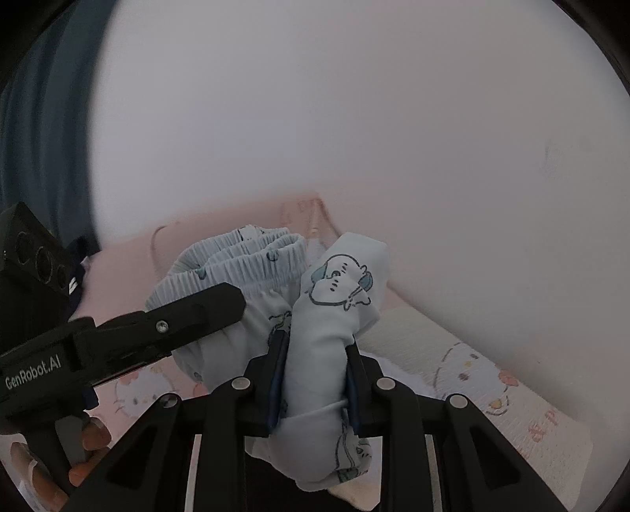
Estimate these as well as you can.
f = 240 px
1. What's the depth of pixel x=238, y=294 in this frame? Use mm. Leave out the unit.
116
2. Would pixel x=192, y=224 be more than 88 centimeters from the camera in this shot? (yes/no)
No.
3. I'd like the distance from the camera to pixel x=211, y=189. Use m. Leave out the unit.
0.56
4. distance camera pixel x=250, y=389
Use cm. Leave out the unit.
8
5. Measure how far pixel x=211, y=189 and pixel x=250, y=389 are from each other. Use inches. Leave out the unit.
23
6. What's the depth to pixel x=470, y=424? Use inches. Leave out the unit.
2
